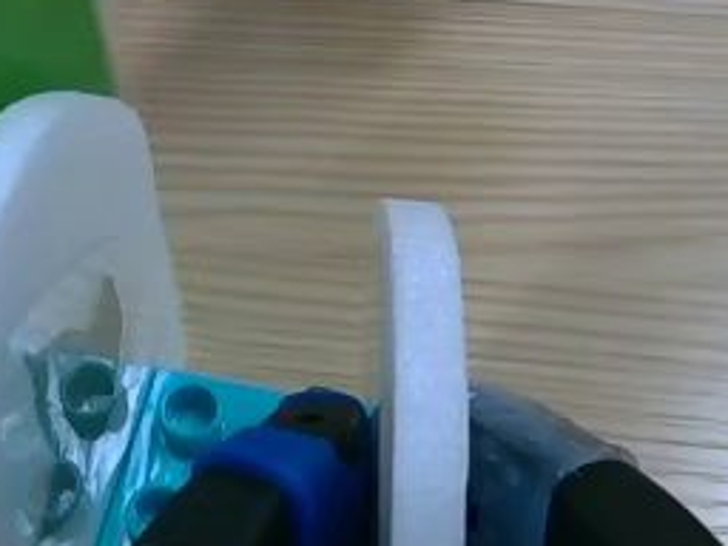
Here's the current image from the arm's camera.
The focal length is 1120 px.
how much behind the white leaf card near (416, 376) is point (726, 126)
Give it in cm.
Around 9.2 centimeters deeper.
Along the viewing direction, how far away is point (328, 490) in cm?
12.8 centimeters.
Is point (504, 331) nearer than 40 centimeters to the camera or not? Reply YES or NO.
YES
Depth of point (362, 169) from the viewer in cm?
The depth is 20.8 centimeters.
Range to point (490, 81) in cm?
Its depth is about 21.8 centimeters.
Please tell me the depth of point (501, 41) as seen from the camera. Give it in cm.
22.4 centimeters or so.
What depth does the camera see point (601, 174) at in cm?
Somewhere near 20.6 centimeters.
